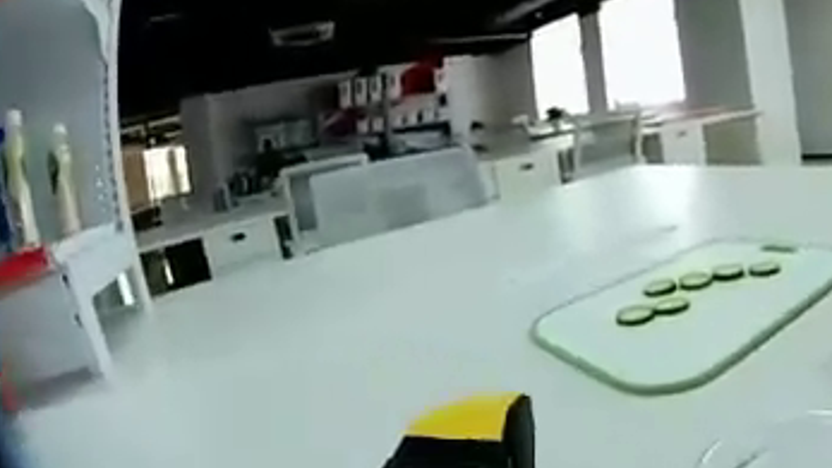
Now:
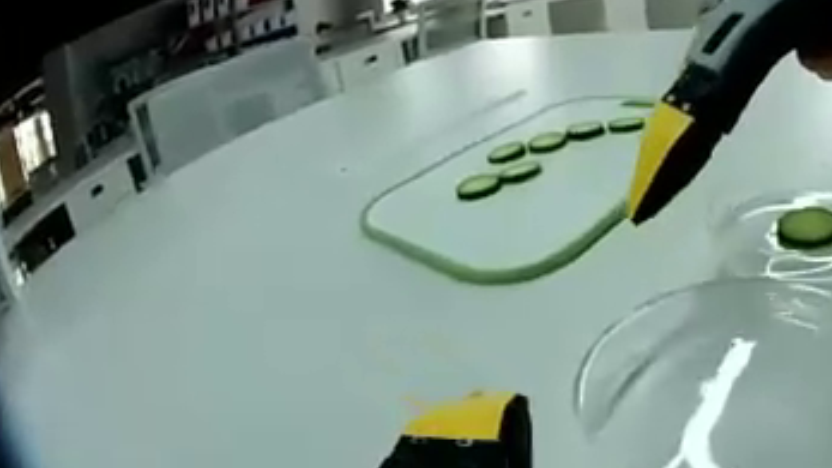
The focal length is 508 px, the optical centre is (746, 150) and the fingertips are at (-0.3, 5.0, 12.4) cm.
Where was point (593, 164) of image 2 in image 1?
[734, 304]
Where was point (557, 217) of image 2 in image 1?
[701, 346]
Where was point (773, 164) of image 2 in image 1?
out of view
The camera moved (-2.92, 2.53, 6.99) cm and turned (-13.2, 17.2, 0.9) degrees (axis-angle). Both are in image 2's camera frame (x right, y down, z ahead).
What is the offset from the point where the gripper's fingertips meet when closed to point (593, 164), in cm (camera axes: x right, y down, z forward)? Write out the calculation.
Match in image 1: (734, 304)
Lens distortion: too large to triangulate
Depth ≈ 35.1 cm
Right of the camera ≈ -10.9 cm
Down from the camera ≈ 1.0 cm
From the fingertips = (right, down, depth) − fingertips = (-10.9, 1.0, 35.1) − (-0.3, 5.0, 12.4) = (-10.6, -4.0, 22.7) cm
Between the fingers? no
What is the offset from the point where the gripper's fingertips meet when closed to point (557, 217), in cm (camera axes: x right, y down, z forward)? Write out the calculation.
Match in image 1: (701, 346)
Lens distortion: too large to triangulate
Depth ≈ 27.9 cm
Right of the camera ≈ -11.0 cm
Down from the camera ≈ 3.9 cm
From the fingertips = (right, down, depth) − fingertips = (-11.0, 3.9, 27.9) − (-0.3, 5.0, 12.4) = (-10.7, -1.1, 15.5) cm
Between the fingers? no
